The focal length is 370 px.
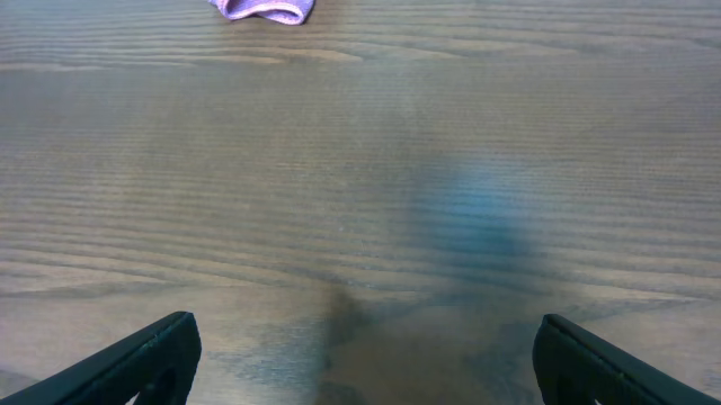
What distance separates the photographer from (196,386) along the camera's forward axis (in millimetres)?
175

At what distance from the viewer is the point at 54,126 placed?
0.907 feet

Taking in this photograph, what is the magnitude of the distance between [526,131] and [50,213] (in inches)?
12.35

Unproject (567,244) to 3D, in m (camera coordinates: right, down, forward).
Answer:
(0.109, 0.022, 0.194)

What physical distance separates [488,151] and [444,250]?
7.4 cm

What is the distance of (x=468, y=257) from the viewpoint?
0.196 m

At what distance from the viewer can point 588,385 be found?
7.4 centimetres

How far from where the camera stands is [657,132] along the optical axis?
226 mm

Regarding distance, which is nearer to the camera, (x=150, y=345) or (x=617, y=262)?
(x=150, y=345)

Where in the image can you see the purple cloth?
(265, 9)

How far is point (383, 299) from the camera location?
188mm

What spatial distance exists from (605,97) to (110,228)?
0.332 meters

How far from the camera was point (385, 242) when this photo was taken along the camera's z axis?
0.671 ft

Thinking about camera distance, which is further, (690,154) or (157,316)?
(690,154)

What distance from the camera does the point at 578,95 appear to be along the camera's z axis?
24.7 cm

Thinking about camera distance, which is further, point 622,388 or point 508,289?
point 508,289

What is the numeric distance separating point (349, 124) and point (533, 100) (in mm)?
126

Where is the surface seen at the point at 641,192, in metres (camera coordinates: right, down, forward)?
(0.158, -0.006, 0.206)
